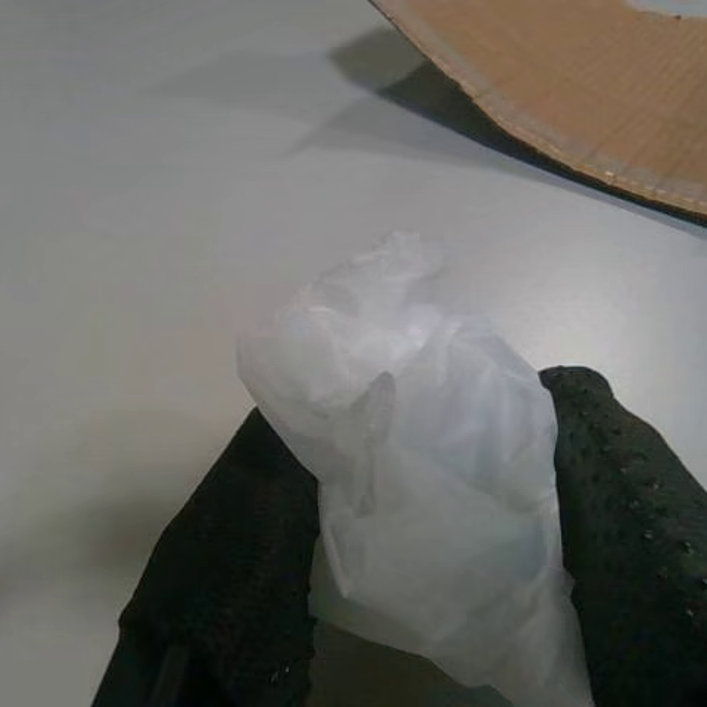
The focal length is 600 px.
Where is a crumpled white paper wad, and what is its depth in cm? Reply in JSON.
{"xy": [410, 472], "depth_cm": 6.5}
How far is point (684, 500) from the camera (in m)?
0.060
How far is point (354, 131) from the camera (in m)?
0.216
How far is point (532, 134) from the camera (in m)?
0.190
